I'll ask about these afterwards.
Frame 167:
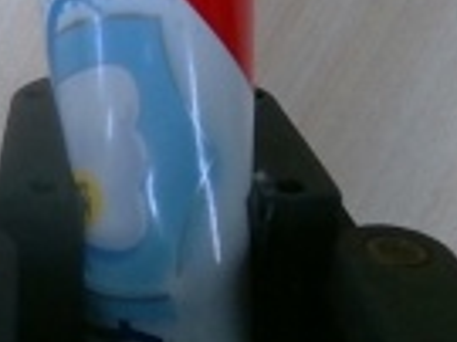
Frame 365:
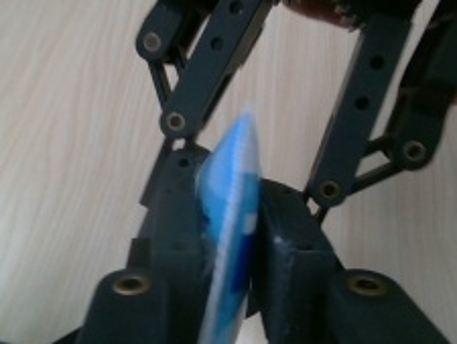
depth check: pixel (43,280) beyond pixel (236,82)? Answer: nope
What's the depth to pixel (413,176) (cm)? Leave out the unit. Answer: 30.0
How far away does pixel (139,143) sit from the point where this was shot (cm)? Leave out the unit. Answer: 34.5
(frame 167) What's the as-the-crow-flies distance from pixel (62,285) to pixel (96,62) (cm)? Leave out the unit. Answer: 2.3
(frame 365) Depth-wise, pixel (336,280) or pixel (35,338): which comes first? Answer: pixel (336,280)
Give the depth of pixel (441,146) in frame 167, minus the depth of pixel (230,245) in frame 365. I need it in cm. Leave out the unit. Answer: 8.9
